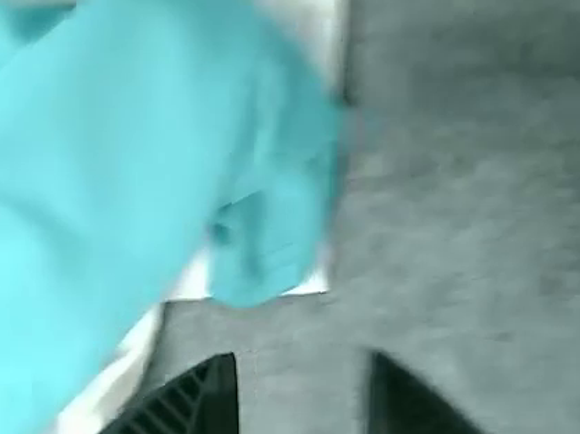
The camera is separated from the spot at (408, 384) by 11.8 centimeters.
The depth of the spot at (440, 412) is 10.8 centimeters.
From the spot at (461, 309) to the spot at (408, 384) it is 12.6 centimeters.
For the spot at (6, 137) versus the spot at (461, 309), closer to the camera is the spot at (6, 137).
In the comparison between the spot at (135, 126) and the spot at (551, 2), the closer to the camera is the spot at (135, 126).
